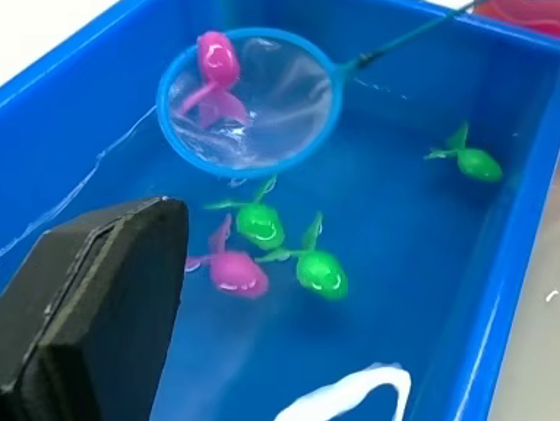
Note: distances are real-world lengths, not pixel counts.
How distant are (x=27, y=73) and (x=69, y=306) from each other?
18.0 centimetres

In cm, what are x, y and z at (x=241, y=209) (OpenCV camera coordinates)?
(-1.5, 0.0, 23.9)

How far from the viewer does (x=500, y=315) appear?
0.155 m

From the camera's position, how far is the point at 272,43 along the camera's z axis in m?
0.252

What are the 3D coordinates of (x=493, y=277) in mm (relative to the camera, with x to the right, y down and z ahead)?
(64, 20, 167)

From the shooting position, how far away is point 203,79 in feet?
0.786

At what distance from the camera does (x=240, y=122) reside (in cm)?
24.1

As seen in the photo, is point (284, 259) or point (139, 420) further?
point (284, 259)

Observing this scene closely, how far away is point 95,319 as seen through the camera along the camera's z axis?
0.206ft

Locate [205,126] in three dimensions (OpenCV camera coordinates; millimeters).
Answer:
(-29, -33, 234)

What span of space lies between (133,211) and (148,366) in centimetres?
2.1

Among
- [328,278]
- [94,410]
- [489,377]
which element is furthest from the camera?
[328,278]

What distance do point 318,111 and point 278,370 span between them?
0.342ft

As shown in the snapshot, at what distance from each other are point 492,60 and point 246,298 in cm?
15.3

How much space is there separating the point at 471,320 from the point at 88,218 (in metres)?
0.115

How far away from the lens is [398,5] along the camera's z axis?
262 mm

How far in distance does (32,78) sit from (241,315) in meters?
0.113

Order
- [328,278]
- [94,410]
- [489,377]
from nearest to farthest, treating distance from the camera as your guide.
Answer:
[94,410] → [489,377] → [328,278]

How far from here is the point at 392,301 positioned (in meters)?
0.224

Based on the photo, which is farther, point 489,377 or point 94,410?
point 489,377

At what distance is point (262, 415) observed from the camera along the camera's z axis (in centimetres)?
19.5

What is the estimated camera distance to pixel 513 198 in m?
0.192

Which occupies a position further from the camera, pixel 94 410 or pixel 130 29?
pixel 130 29
